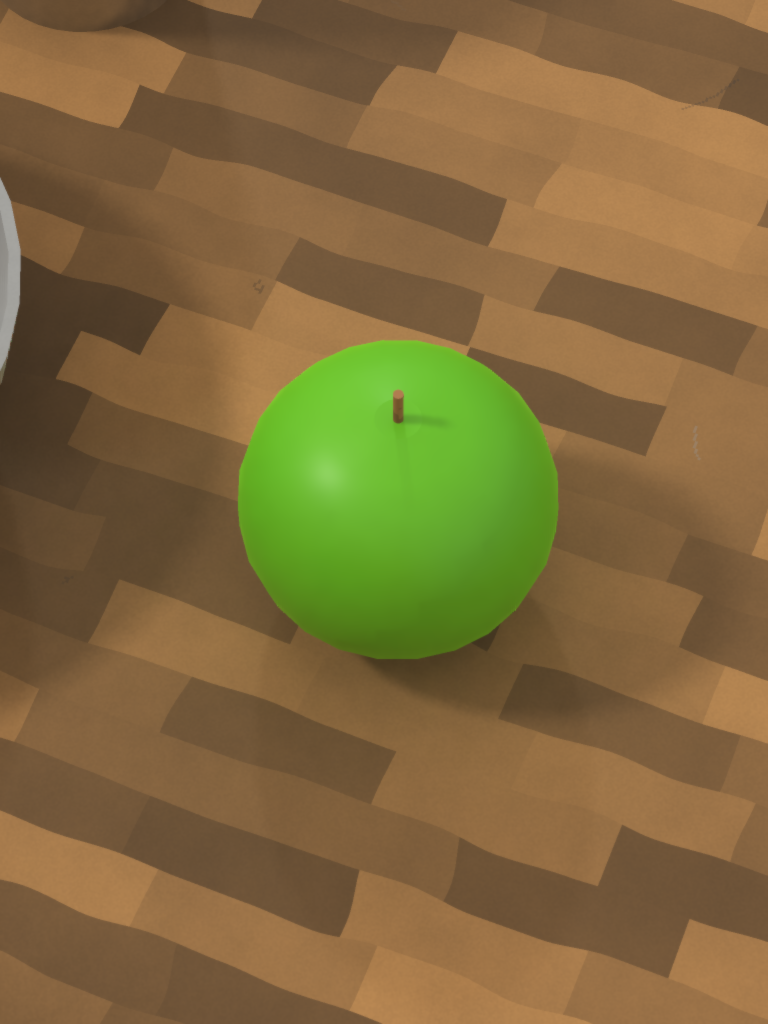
Query: Find the depth of the spot at pixel 314,403. A rough figure will do. Reply in plain English.
Result: About 0.64m from the camera.
Query: How far would I have to move to get from the spot at pixel 657,538 to the spot at pixel 7,262 in a straight line? A rough figure will do. Reply in plain English.
Result: ~0.18m
Query: distance from camera to the spot at pixel 454,339? A rough figure will do. Reply in plain English.
Result: Looks like 0.73m.
